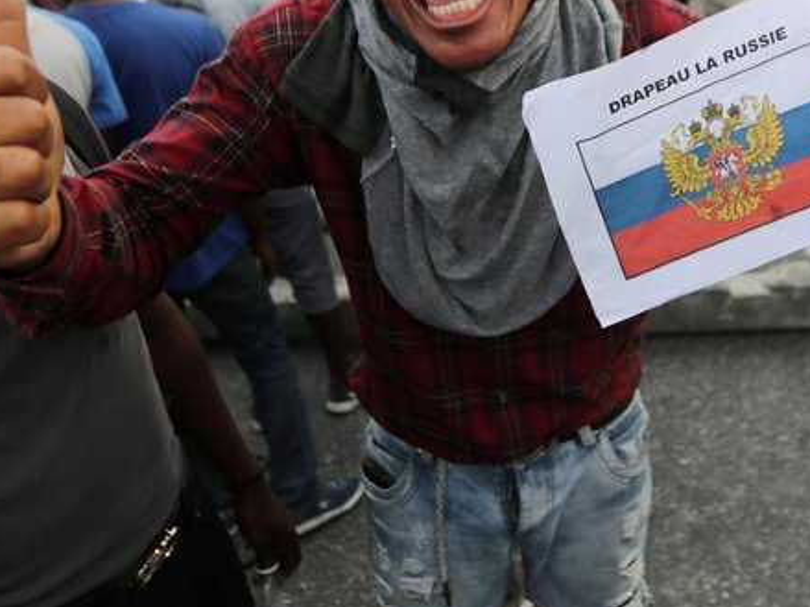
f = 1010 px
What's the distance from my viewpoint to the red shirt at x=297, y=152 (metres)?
0.882

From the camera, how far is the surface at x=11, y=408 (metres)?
0.779

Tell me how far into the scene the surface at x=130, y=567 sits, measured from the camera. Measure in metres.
0.888

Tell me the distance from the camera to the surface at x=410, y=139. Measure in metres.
0.816

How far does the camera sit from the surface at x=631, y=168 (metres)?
0.805

